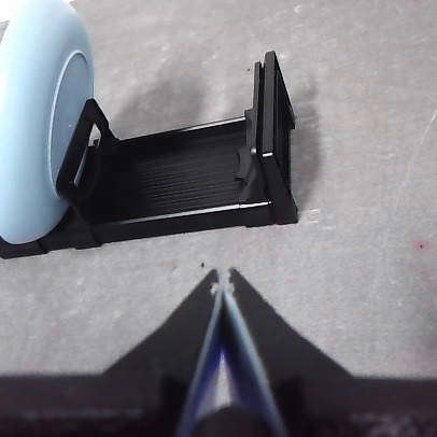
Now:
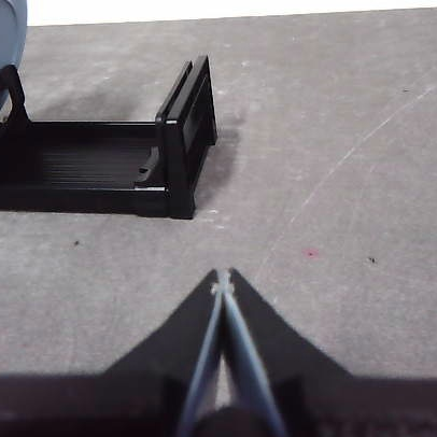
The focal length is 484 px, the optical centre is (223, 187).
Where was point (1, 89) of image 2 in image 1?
[90, 128]
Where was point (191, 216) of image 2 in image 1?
[295, 220]
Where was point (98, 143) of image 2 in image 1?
[184, 148]
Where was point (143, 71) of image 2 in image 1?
[196, 43]
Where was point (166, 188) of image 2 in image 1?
[269, 202]
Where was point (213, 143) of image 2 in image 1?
[293, 127]
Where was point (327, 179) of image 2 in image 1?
[419, 152]
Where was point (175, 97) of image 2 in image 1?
[261, 119]
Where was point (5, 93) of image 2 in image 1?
[92, 125]
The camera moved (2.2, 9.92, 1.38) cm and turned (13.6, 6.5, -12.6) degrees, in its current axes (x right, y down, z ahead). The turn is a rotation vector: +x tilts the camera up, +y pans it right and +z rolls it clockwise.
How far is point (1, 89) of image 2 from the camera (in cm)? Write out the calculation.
Match in image 1: (90, 128)
Lens distortion: small
Without the rotation = (90, 128) rotated by (-13.6, -6.5, 12.6) degrees = (34, 208)
Parallax in y = 208 - 89 = 119 px
Pixels from centre = 208 - 187 = 21 px
Depth = (focal length * move down - pixels from centre * move ahead) / parallax = (484 * 9.92 - 21 * 1.38) / 119 = (4801.28 - 28.98) / 119 = 4772.3 / 119 = 40.1 cm
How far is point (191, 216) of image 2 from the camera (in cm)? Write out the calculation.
Match in image 1: (295, 220)
Lens distortion: small
Without the rotation = (295, 220) rotated by (-13.6, -6.5, 12.6) degrees = (220, 348)
Parallax in y = 348 - 216 = 132 px
Pixels from centre = 348 - 187 = 161 px
Depth = (focal length * move down - pixels from centre * move ahead) / parallax = (484 * 9.92 - 161 * 1.38) / 132 = (4801.28 - 222.18) / 132 = 4579.1 / 132 = 34.7 cm
